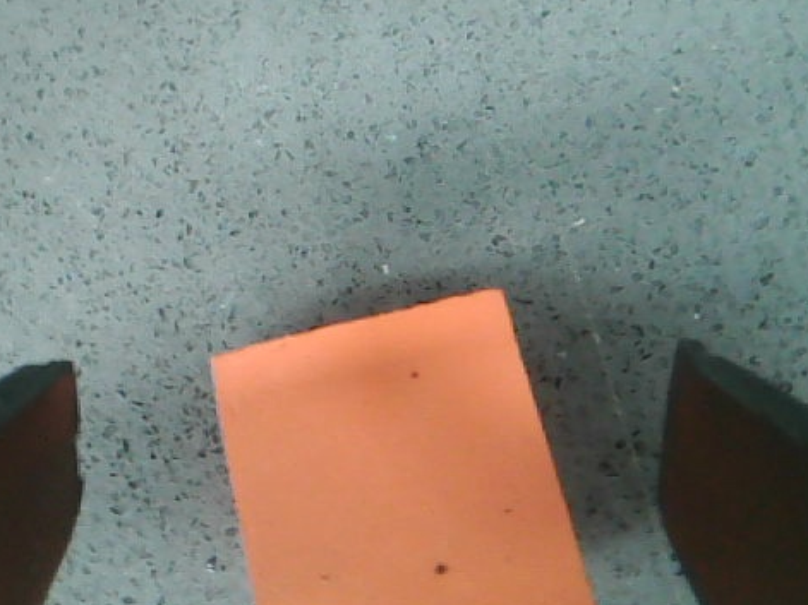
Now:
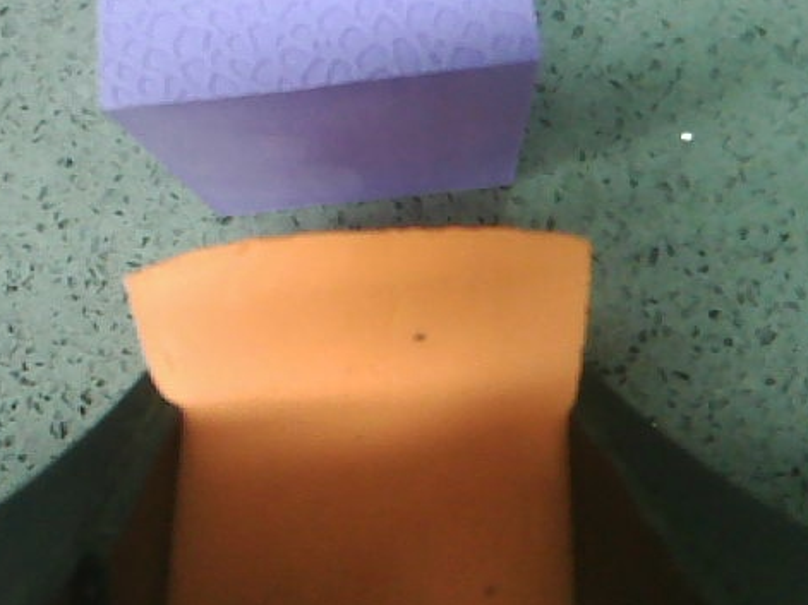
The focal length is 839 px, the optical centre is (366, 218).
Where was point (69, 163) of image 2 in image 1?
out of view
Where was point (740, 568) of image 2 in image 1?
on the gripper
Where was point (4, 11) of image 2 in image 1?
out of view
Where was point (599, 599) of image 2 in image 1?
on the gripper
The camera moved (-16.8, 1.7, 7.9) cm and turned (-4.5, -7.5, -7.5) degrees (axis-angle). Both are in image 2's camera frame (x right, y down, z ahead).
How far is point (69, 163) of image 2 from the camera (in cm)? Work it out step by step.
In image 1: out of view, so can't triangulate
Depth by eye ≈ 17.8 cm
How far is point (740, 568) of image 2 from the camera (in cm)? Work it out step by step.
In image 1: it moves with the camera, so can't triangulate
Depth by eye ≈ 6.9 cm
